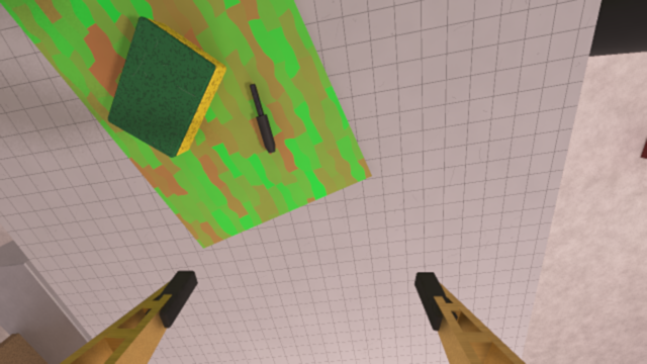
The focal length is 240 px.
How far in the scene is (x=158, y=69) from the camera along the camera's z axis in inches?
8.14

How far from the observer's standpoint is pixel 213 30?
0.722ft

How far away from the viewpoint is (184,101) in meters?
0.216

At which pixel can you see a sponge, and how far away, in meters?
(164,87), 0.212 meters

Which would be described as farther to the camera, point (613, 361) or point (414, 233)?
point (613, 361)

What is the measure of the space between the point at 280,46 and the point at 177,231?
255 mm

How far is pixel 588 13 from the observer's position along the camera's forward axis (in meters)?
0.210

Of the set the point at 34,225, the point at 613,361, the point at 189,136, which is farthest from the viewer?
the point at 613,361

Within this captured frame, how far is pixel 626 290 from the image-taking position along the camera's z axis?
1.323m

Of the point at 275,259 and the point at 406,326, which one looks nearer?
the point at 275,259

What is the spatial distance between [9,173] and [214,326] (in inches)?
12.66

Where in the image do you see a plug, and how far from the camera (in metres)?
(263, 122), 0.240 metres

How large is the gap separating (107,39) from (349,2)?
0.225 meters

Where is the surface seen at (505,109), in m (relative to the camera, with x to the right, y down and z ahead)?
(0.182, -0.073, 0.242)

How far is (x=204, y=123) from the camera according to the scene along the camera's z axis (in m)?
0.253

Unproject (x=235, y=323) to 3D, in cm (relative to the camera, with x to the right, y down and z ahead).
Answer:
(-13.5, 21.8, 37.4)

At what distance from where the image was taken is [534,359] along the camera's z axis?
1.569 metres

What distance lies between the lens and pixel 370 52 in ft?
0.741

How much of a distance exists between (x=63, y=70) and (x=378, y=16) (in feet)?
1.001
